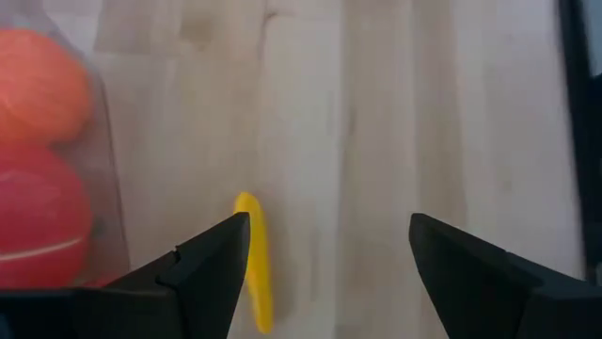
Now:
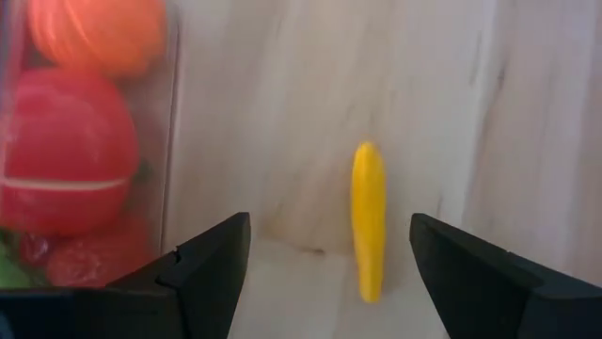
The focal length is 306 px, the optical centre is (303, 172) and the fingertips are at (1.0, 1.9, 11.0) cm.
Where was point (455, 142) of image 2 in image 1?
[320, 186]
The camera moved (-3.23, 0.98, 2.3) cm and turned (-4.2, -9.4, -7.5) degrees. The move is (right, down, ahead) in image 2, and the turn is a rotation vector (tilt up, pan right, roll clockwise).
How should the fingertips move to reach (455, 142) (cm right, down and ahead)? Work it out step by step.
In image 1: (320, 186)
Lens distortion: small
Corrected for the turn = (320, 186) rotated by (4.2, 9.4, 7.5) degrees = (371, 169)
Shift in x = 371 - 455 = -84 px
Pixels from centre = 371 - 303 = 68 px
Depth = (focal length * move right - pixels from centre * move ahead) / shift = (306 * (-3.23) - 68 * 2.3) / (-84) = (-988.38 - 156.4) / (-84) = -1144.78 / (-84) = 13.6 cm
Right of the camera = (x - centre x) * depth / focal length = (455 - 303) * 13.6 / 306 = 6.8 cm
Down from the camera = (y - centre y) * depth / focal length = (142 - 172) * 13.6 / 306 = -1.3 cm
From the fingertips = (right, down, depth) - fingertips = (6.8, -1.3, 13.6) - (1.0, 1.9, 11.0) = (5.8, -3.2, 2.6) cm
Would closing now pinch that exact spot? no
